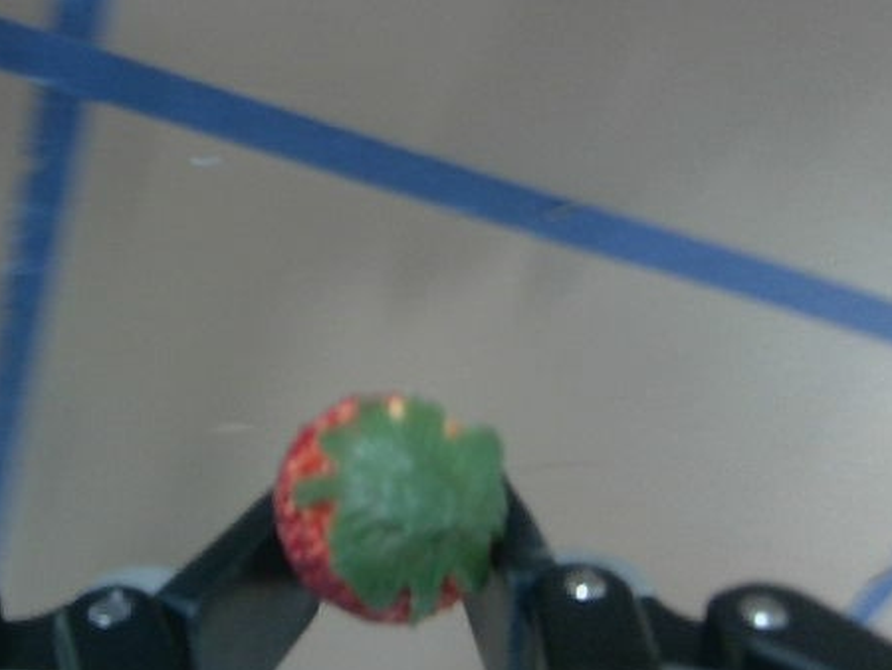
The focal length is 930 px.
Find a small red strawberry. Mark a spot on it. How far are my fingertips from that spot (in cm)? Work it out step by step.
Where the fingertips would meet: at (380, 523), depth ≈ 15.9 cm
Small red strawberry: at (391, 504), depth ≈ 12.1 cm
Ahead = object depth − fingertip depth = 12.1 − 15.9 = -3.8 cm
Right of the fingertips ≈ -0.1 cm
Down from the fingertips ≈ -1.2 cm
Straight-line distance = √(ahead² + right² + down²) = √((-3.8)² + (-0.1)² + (-1.2)²) = 4.0 cm
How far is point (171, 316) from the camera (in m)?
0.197
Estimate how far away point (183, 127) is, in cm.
17.6
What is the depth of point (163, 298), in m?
0.194
